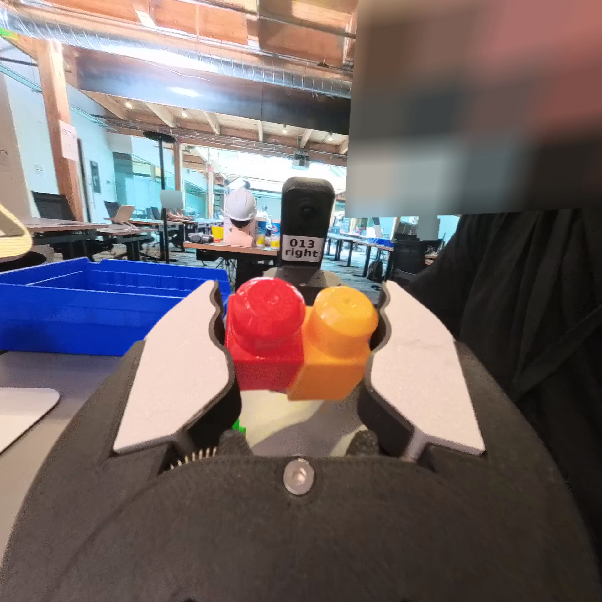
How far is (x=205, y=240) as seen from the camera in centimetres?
170.1

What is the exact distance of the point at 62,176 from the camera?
3424mm

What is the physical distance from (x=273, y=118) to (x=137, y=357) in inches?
182.35

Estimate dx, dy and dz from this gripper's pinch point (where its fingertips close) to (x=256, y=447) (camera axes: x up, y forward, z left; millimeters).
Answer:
(-153, 104, 43)

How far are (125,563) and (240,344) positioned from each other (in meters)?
0.062

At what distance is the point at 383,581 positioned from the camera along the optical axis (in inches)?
1.48

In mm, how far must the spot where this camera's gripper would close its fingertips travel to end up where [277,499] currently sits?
107

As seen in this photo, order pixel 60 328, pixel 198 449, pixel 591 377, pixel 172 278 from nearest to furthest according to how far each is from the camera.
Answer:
pixel 198 449 → pixel 591 377 → pixel 60 328 → pixel 172 278

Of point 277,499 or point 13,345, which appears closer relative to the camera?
point 277,499

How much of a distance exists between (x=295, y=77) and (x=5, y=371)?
13.352ft

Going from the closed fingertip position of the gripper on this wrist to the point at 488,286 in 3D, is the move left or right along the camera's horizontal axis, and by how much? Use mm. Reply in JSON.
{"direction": "right", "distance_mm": 219}

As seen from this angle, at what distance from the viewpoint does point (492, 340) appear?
27.2 cm

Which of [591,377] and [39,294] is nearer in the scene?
[591,377]

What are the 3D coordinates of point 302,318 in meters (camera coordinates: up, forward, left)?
(-0.006, 0.094, 0.000)

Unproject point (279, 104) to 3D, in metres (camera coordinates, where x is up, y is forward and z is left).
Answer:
(2.881, 3.710, 0.320)

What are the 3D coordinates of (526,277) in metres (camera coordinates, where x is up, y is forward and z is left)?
(0.024, 0.251, -0.224)

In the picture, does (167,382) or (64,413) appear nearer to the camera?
(167,382)

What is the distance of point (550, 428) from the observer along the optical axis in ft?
0.710

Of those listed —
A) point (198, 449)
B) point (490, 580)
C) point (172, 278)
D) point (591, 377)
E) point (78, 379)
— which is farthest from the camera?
point (172, 278)

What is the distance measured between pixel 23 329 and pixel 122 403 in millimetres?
426

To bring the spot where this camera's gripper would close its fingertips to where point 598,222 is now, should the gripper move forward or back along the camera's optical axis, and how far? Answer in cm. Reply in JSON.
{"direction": "forward", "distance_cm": 7.2}

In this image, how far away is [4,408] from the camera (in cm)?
25.5

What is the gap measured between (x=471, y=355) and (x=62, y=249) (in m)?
3.463

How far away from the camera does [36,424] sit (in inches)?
9.69

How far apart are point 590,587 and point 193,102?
15.961 ft

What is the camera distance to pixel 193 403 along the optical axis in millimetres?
67

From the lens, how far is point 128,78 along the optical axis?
134.60 inches
